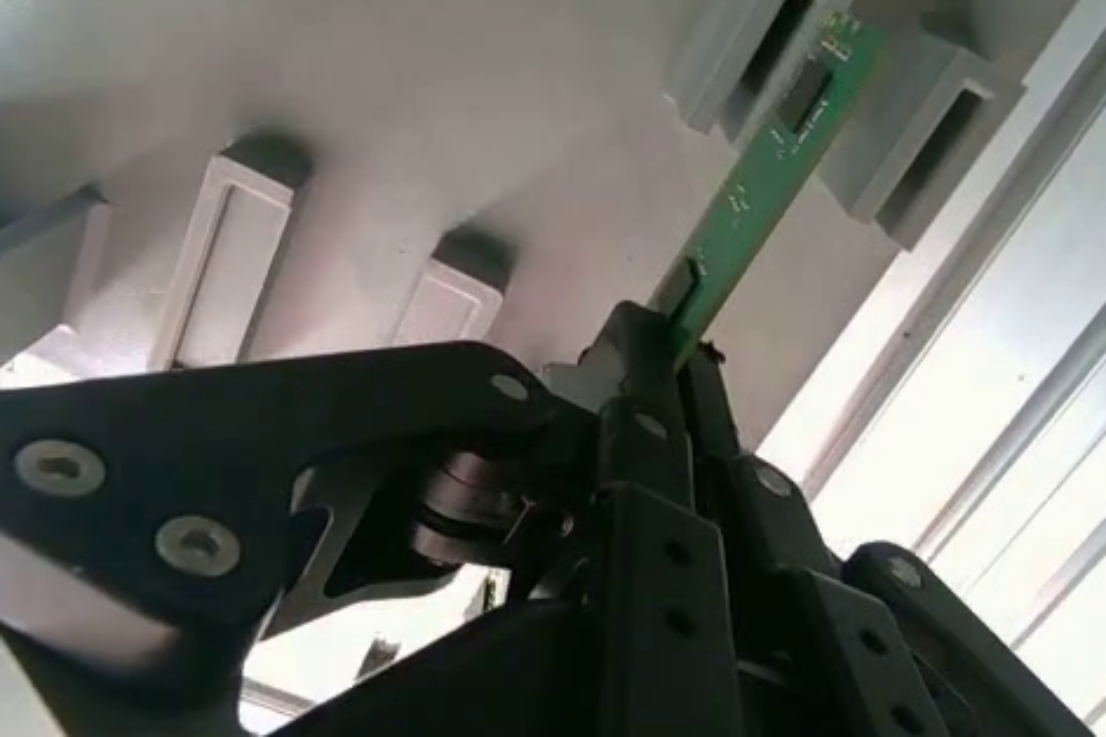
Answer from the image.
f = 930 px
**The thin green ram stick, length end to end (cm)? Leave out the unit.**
5.7

